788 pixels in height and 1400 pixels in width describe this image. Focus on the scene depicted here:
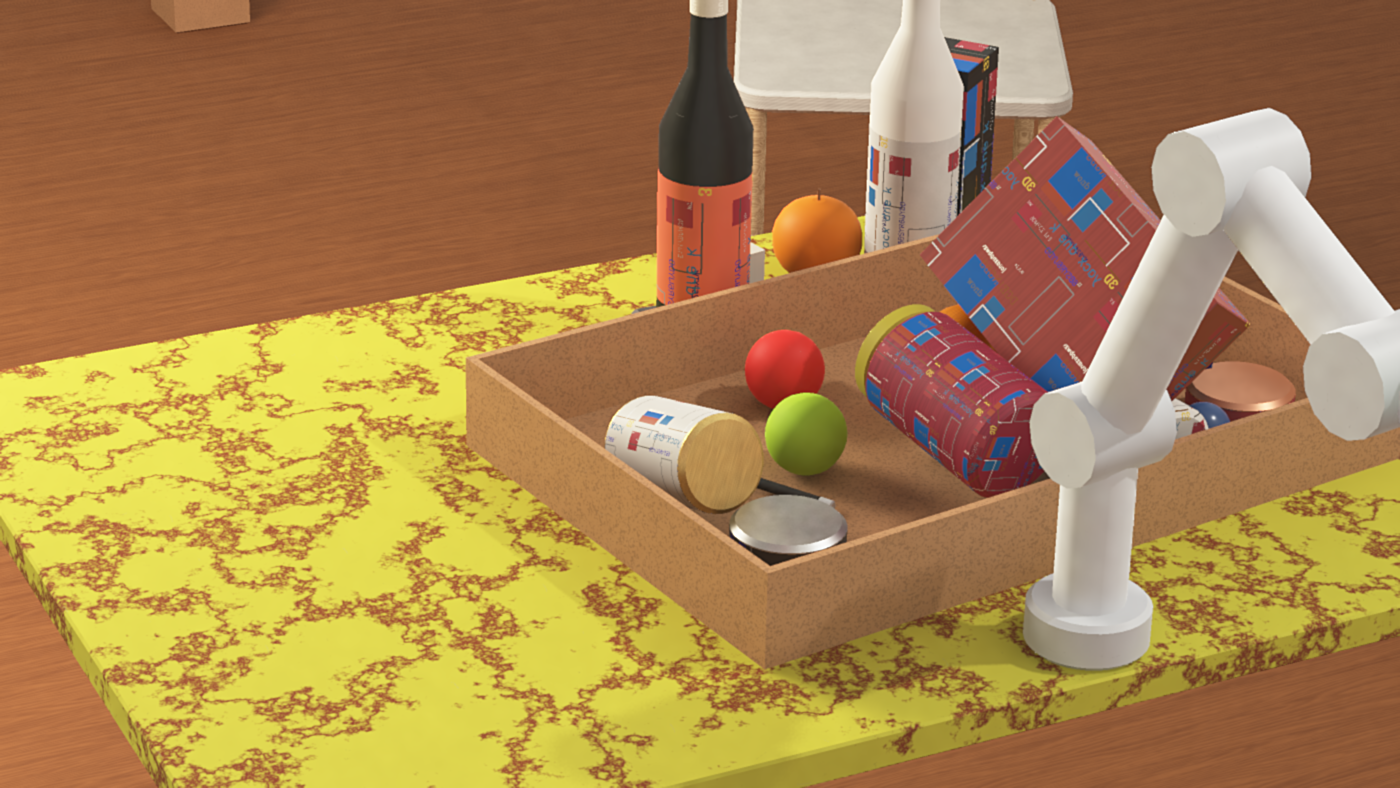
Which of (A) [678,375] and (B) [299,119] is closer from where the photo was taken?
(A) [678,375]

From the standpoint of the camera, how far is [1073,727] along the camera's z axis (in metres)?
3.831

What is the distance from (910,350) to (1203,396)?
0.949ft

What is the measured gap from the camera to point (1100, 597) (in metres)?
2.303

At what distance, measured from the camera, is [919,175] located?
2.788 meters

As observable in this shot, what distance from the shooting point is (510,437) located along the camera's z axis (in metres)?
2.537

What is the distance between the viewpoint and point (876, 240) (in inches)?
111.36

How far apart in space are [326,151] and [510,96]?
381 millimetres

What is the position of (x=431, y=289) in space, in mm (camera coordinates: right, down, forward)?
(-389, -151, 4887)

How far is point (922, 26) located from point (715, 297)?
29.0 cm

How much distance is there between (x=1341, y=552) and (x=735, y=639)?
0.471 m

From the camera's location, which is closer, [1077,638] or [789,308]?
[1077,638]

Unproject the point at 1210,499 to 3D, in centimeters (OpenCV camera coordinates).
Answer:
(37.9, 7.8, 250.3)

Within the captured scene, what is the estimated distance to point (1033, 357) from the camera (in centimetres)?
248.7

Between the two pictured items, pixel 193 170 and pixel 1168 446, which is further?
pixel 193 170

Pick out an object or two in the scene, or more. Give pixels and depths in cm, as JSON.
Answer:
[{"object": "can", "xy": [689, 451], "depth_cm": 241.6}, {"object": "jar", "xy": [952, 398], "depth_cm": 242.0}]

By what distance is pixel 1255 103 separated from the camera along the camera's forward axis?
5.632 meters

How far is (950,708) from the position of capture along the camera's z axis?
2263 mm
